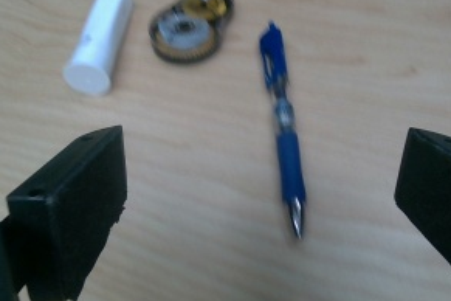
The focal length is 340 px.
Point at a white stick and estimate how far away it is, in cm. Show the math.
Pixel: (101, 38)
Edge pixels: (83, 32), (121, 43)
Size in pixels = sqrt((121 - 83)**2 + (43 - 32)**2) = 40 px
Actual size ~ 2.4 cm
Distance = focal length * actual size / size in pixels = 340 * 2.4 / 40 = 20.4 cm
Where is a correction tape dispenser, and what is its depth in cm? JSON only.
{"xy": [191, 17], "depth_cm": 22.8}
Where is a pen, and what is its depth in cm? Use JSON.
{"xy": [290, 157], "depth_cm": 17.0}
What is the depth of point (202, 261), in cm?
15.2
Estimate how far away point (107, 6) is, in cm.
22.7
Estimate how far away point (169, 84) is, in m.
0.213
